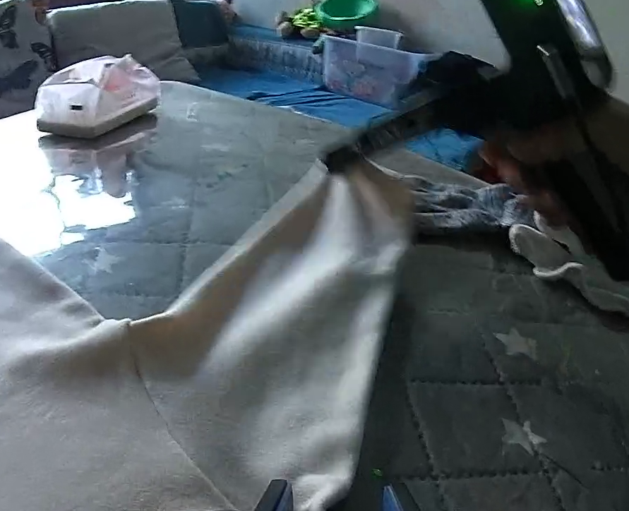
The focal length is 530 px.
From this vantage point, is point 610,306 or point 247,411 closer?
point 247,411

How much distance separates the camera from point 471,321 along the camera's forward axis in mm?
283

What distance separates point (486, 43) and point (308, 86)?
77.2cm

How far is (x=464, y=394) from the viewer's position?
23.1 cm

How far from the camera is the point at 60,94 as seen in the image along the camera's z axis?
0.47 meters

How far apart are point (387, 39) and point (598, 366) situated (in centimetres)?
200.7

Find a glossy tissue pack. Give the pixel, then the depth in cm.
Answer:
(97, 96), 47.3 cm

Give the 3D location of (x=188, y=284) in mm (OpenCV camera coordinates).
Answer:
(-68, 14, 281)

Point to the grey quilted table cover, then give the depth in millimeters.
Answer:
(514, 406), 228 millimeters

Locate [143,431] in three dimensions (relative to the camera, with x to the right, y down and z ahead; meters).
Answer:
(-0.063, 0.062, 0.177)

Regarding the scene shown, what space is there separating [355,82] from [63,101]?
5.845 ft

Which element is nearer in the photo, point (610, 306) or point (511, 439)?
point (511, 439)

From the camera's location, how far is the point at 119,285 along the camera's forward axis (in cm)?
27.2

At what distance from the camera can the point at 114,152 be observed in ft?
1.48

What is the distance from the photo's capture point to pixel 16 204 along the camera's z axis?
349 mm

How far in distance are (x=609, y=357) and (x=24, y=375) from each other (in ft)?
1.02

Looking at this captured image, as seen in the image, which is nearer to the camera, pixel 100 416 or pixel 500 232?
pixel 100 416

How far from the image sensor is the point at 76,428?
0.17 m

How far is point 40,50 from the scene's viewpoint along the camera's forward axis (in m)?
1.68
